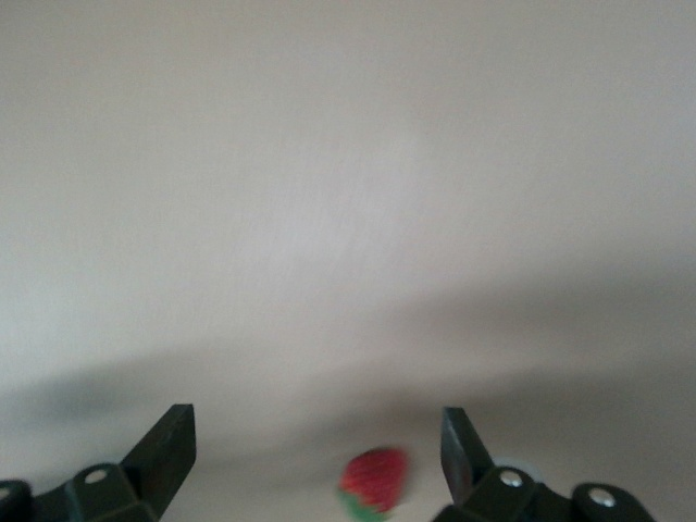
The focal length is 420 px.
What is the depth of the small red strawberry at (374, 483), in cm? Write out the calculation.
Actual size ≈ 3.3 cm
Edges: (341, 475), (400, 490)
Size in pixels = √((400 − 341)² + (490 − 475)²) = 61 px
Depth = focal length × actual size ÷ size in pixels = 420 × 3.3 ÷ 61 = 22.7 cm
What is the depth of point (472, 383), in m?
0.218
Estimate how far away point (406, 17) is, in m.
0.222
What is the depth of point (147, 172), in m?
0.261
